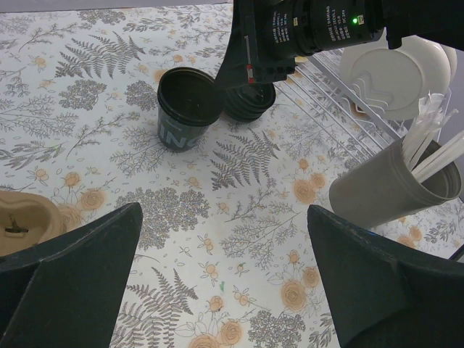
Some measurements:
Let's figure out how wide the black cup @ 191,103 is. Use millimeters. I'd say 86 millimeters.
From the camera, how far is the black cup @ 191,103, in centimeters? Close to 41.0 centimeters.
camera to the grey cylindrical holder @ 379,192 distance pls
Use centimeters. Looks like 41.4 centimeters.
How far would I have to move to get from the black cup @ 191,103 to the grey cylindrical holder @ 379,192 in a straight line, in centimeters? Best guess: 30.4 centimeters.
